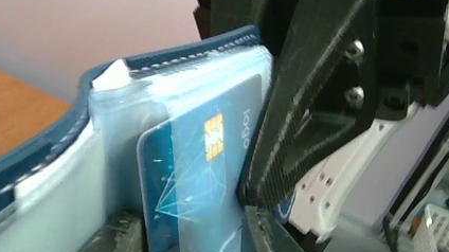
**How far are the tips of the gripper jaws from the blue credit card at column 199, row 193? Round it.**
1 cm.

